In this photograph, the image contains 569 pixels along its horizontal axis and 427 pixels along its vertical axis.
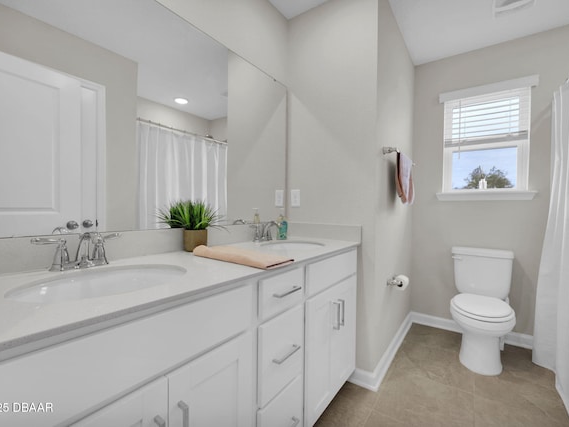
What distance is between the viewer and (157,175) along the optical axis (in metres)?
1.26

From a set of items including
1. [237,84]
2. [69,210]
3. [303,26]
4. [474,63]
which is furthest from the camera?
[474,63]

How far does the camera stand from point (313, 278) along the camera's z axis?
127cm

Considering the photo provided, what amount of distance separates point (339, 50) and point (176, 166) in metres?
1.29

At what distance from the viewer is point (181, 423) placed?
719 mm

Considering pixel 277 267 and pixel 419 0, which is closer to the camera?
pixel 277 267

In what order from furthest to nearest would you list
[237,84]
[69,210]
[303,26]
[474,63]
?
1. [474,63]
2. [303,26]
3. [237,84]
4. [69,210]

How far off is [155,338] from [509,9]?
106 inches

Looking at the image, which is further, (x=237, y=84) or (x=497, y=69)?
(x=497, y=69)

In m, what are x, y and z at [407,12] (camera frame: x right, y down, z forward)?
(0.88, -1.43, 1.94)

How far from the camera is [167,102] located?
129cm

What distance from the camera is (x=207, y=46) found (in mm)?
1465

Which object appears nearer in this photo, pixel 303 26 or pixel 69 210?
pixel 69 210

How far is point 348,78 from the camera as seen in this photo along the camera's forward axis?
5.73 feet

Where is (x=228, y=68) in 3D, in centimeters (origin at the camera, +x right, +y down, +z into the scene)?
(-32, -83, 159)

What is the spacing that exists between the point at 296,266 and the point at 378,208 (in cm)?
81

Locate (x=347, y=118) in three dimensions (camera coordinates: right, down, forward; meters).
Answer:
(0.41, -0.61, 1.75)

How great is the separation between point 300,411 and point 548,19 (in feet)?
9.99

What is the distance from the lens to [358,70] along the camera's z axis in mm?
1702

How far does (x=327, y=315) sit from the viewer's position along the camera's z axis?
1.38m

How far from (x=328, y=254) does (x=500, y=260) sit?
65.9 inches

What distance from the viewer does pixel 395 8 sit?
1903mm

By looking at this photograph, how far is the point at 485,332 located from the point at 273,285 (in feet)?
5.20
